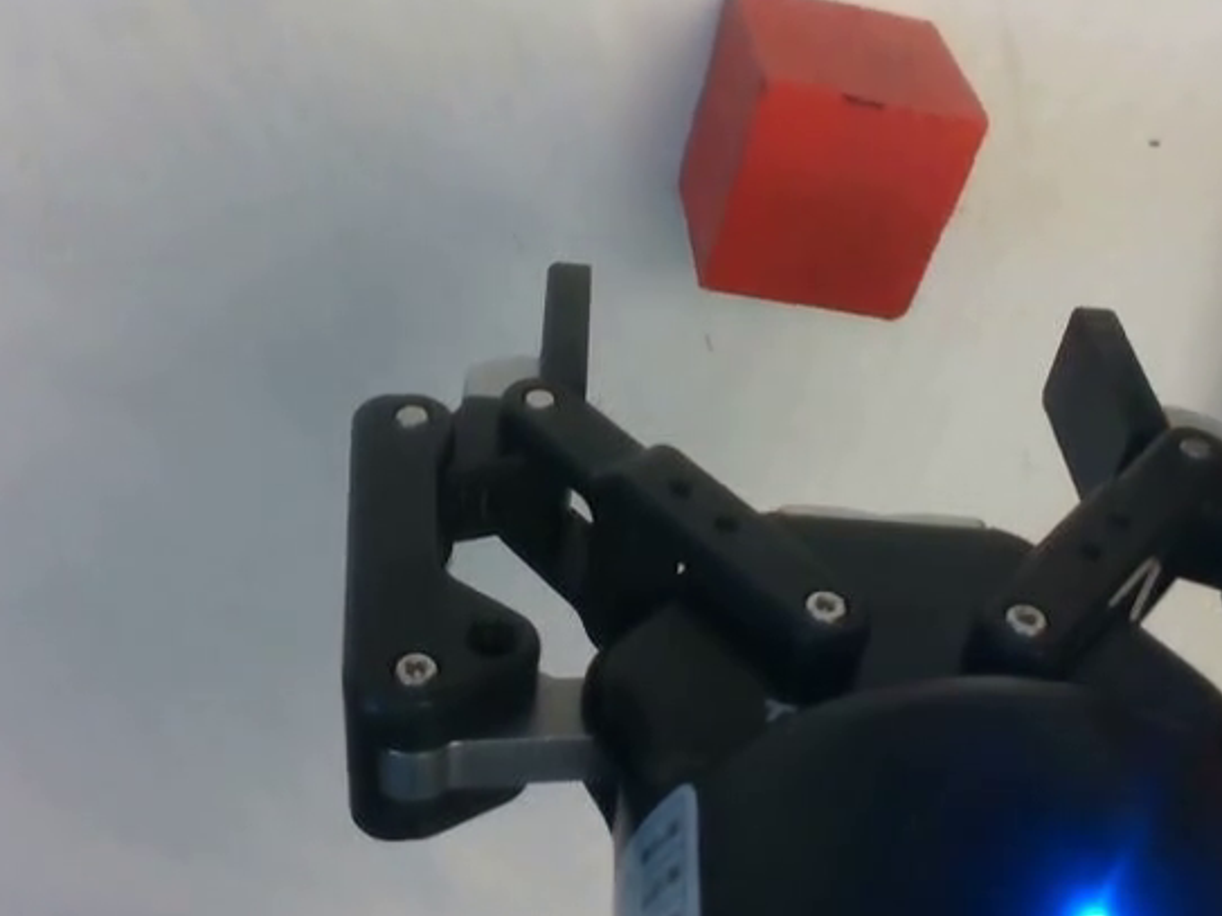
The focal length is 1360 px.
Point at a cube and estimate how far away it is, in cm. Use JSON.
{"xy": [831, 147], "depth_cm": 27.5}
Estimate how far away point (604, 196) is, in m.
0.336
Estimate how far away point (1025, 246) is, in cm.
35.6
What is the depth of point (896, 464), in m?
0.401
